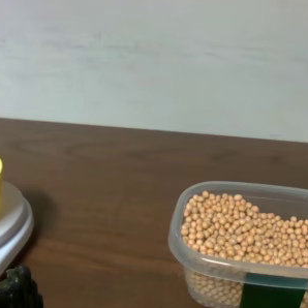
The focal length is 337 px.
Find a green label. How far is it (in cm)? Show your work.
Position in the image: (273, 300)
Endpoints: (242, 288), (299, 304)
Apparent size = √((299 − 242)² + (304 − 288)²) = 59 px
Actual size ≈ 4.7 cm
Distance from the camera = focal length × actual size ÷ apparent size = 337 × 4.7 ÷ 59 = 26.8 cm
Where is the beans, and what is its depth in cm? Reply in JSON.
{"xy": [258, 229], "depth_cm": 29.9}
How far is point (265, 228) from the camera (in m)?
0.303
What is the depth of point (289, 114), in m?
0.595
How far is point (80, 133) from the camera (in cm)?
59.9
